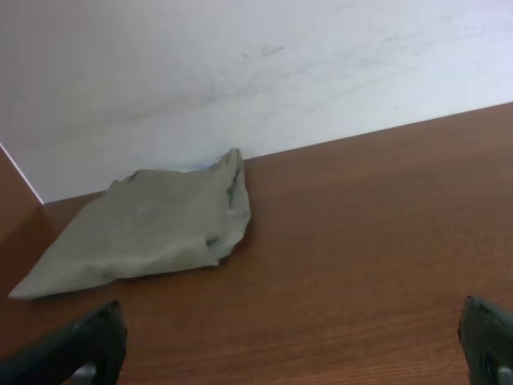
Teleop check — nudging the hand 140 mm forward, would it still be short of the cloth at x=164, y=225?
Answer: Yep
I'm aiming for the cloth: left or right from here?
Answer: My answer: left.
